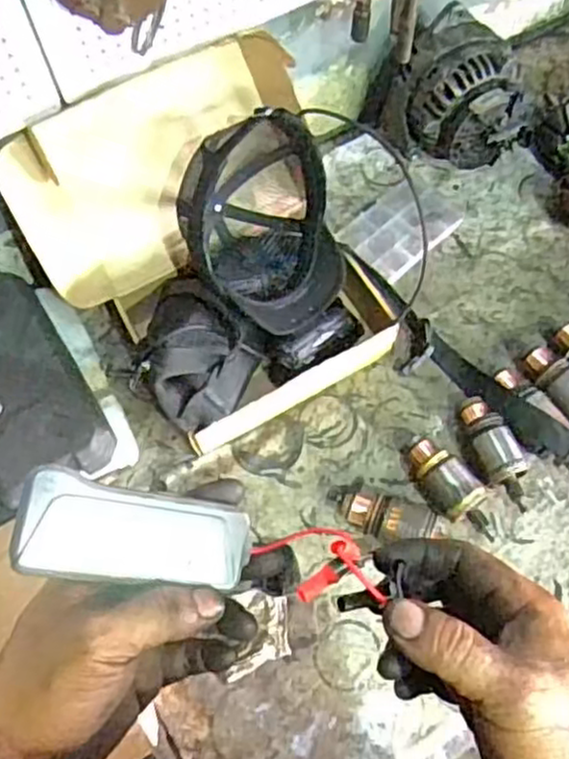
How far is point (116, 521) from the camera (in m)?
0.339
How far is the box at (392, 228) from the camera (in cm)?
95.4
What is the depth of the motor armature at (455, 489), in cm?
79.3
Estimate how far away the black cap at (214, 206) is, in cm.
83.1
